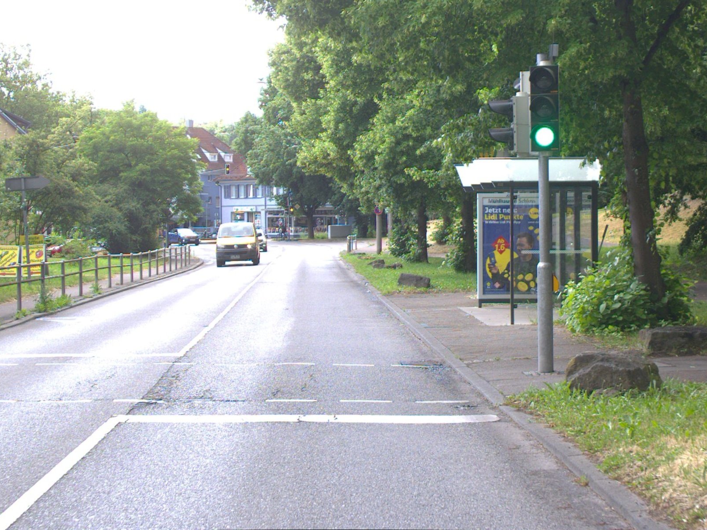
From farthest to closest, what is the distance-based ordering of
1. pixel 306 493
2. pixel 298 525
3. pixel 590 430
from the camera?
pixel 590 430
pixel 306 493
pixel 298 525

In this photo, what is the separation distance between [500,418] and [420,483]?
3677 millimetres

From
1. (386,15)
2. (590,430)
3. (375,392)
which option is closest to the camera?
(590,430)

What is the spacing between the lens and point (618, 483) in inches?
359

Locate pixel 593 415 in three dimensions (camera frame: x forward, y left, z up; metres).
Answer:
(11.85, -1.87, -1.17)

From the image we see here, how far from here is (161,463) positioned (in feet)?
34.4

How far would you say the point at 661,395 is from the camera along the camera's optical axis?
13.1 metres

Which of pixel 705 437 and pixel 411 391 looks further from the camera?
pixel 411 391

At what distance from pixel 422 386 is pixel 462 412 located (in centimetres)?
250

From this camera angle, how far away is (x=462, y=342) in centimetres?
2198

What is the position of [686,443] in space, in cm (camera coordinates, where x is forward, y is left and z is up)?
(992, -217, -115)

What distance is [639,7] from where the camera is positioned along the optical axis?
21.0 m

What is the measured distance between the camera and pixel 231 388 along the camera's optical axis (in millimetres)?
15639

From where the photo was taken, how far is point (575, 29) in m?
17.9

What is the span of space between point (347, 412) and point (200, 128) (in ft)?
206

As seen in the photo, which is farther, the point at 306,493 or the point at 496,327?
the point at 496,327

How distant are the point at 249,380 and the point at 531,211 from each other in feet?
43.6

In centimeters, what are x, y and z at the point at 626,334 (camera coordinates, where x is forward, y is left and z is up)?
(2029, -365, -92)

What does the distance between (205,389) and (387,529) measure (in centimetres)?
744

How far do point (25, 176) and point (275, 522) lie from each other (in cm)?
3599

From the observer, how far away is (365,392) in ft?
50.3

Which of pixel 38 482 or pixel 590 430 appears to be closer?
pixel 38 482

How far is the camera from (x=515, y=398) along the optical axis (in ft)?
47.7
